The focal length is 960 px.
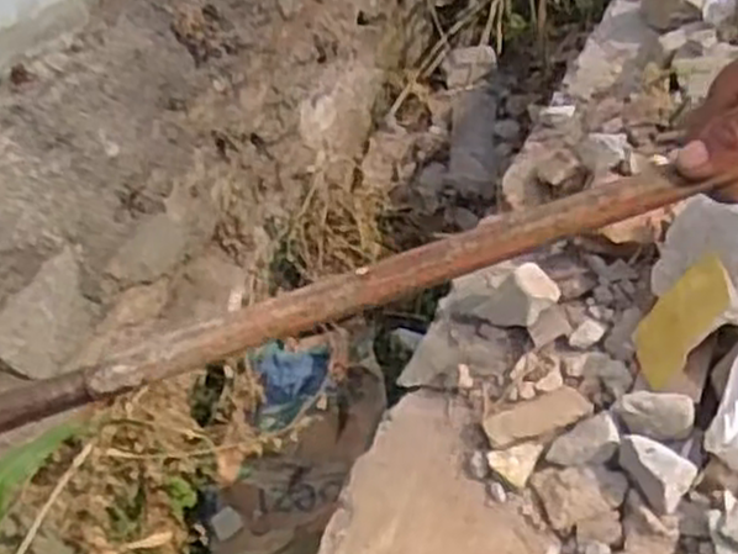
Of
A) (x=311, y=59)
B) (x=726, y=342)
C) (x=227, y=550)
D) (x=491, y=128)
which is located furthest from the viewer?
(x=491, y=128)

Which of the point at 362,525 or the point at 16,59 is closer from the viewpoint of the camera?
the point at 362,525

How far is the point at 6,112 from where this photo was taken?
1.750m

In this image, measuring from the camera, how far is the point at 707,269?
149.1 cm

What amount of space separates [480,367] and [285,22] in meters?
1.002

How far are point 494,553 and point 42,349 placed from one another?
0.884 meters

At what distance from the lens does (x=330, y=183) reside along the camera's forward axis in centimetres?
253.2

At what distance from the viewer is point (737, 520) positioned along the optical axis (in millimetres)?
1395

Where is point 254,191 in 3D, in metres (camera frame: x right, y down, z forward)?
(-0.260, -0.200, 2.267)

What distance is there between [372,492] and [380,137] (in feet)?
4.406

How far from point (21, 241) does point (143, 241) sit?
0.251 m

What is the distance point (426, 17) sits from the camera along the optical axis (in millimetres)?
2789

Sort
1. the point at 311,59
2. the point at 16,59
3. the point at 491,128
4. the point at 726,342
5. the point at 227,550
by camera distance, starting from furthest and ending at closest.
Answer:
the point at 491,128 > the point at 311,59 > the point at 227,550 > the point at 16,59 > the point at 726,342

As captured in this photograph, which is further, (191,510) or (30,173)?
(191,510)

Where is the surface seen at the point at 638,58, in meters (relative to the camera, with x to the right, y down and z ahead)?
(0.619, -0.501, 2.135)

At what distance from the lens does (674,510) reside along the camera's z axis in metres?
1.448

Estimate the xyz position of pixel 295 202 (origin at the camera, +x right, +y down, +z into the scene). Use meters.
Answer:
(-0.177, -0.186, 2.417)

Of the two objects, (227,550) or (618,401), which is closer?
(618,401)

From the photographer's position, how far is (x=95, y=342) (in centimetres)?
189.6

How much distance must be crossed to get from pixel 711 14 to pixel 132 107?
4.106 feet

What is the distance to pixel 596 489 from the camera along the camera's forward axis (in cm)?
148.7

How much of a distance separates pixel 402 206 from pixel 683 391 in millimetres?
1102

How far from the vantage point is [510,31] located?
2828 mm
